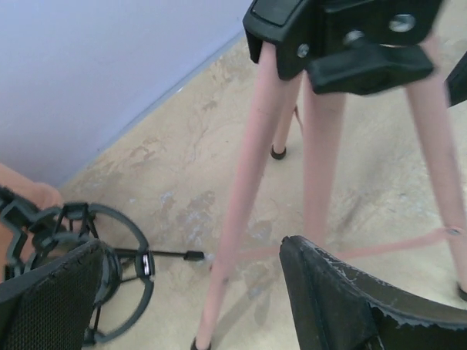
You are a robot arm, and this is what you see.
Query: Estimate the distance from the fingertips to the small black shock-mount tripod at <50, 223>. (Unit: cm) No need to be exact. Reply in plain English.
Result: 14 centimeters away.
